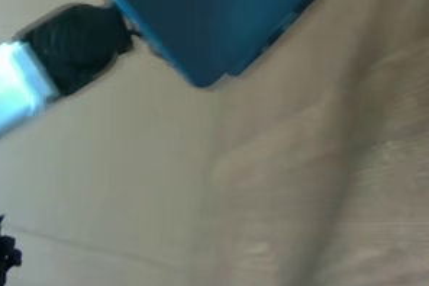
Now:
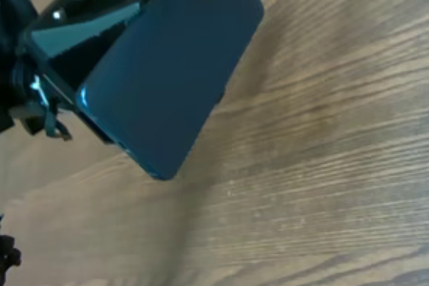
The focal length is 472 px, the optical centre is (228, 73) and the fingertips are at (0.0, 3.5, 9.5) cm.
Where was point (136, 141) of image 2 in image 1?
[166, 33]
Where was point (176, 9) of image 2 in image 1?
out of view
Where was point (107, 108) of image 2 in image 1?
out of view
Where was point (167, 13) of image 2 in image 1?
out of view
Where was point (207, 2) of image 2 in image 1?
out of view
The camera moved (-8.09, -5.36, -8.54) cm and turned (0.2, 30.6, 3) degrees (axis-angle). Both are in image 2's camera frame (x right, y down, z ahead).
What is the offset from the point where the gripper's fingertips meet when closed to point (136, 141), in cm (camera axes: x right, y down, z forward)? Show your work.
In image 1: (166, 33)
Lens distortion: small
Corrected for the turn = (166, 33) rotated by (-0.2, -30.6, -3) degrees = (-145, 37)
Shift in x = -145 - 136 = -281 px
Pixels from centre = -145 - 228 = -373 px
Depth = (focal length * move right - pixels from centre * move ahead) / shift = (472 * (-8.09) - (-373) * (-8.54)) / (-281) = (-3818.48 - 3185.42) / (-281) = -7003.9 / (-281) = 24.9 cm
Right of the camera = (x - centre x) * depth / focal length = (136 - 228) * 24.9 / 472 = -4.9 cm
Down from the camera = (y - centre y) * depth / focal length = (141 - 73) * 24.9 / 472 = 3.6 cm
Offset = (right, down, depth) - fingertips = (-4.9, 3.6, 24.9) - (0.0, 3.5, 9.5) = (-4.9, 0.1, 15.4) cm
Between the fingers? no
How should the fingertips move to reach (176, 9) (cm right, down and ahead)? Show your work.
In image 1: out of view, so can't triangulate
Depth by eye: about 28.7 cm
Right of the camera = (x - centre x) * depth / focal length = (176 - 228) * 28.7 / 472 = -3.2 cm
Down from the camera = (y - centre y) * depth / focal length = (9 - 73) * 28.7 / 472 = -3.9 cm
Offset = (right, down, depth) - fingertips = (-3.2, -3.9, 28.7) - (0.0, 3.5, 9.5) = (-3.2, -7.4, 19.2) cm
Between the fingers? no
